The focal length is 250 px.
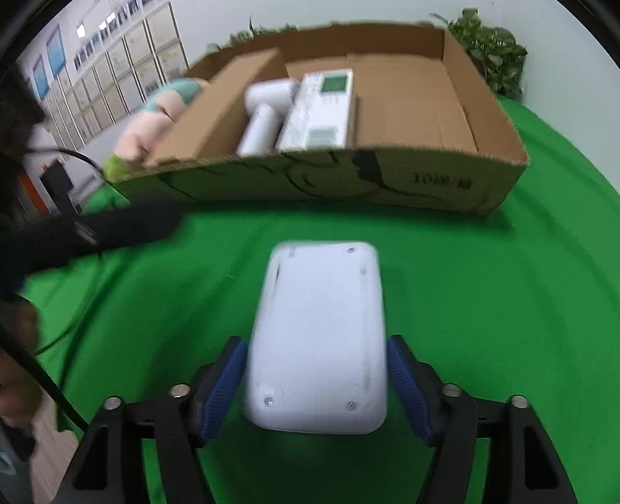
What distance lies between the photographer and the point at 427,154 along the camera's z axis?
0.134 metres

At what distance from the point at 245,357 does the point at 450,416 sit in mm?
92

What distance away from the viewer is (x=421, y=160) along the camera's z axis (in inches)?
5.56

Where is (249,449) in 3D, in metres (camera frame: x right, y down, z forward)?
(-0.039, 0.121, 0.119)

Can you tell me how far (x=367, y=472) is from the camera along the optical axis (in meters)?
0.100

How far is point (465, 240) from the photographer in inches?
6.95

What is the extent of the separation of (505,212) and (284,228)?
0.676 feet

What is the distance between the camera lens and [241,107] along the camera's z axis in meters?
0.252

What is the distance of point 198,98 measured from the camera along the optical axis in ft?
0.900

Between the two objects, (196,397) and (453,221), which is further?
(453,221)

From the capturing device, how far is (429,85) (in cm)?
28.6

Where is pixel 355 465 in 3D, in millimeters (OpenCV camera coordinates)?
(25, 119, 104)

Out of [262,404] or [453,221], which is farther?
[453,221]

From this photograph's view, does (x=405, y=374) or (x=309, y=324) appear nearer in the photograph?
(x=405, y=374)

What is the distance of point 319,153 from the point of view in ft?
0.505

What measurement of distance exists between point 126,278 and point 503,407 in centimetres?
31.3

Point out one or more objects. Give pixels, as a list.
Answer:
- open cardboard box [314,184]

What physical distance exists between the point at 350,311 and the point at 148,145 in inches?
11.47
